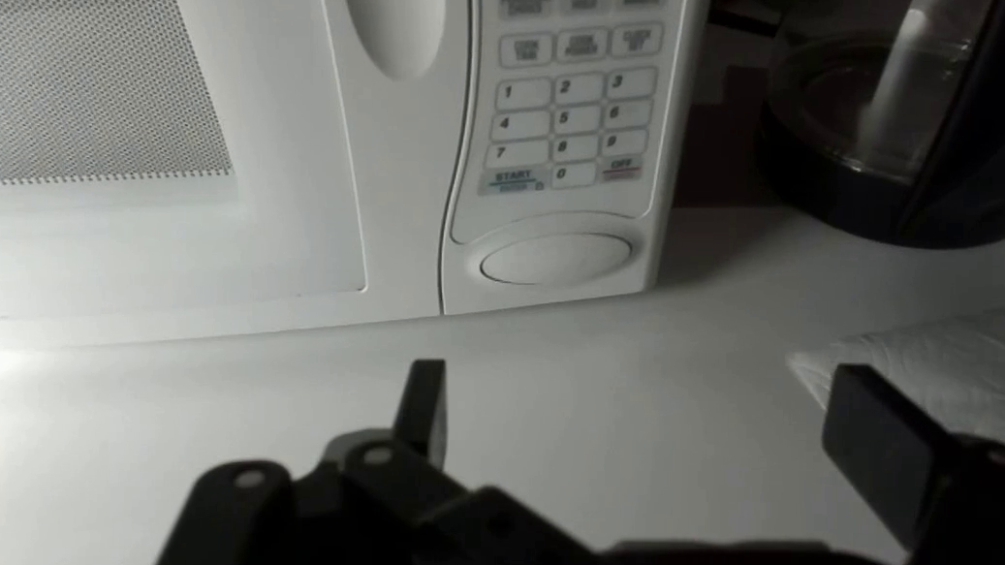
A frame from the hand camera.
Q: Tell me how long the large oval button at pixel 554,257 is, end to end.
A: 0.065 metres
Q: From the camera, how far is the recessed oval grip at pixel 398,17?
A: 0.220 metres
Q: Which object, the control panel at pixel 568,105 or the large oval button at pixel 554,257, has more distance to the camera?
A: The large oval button
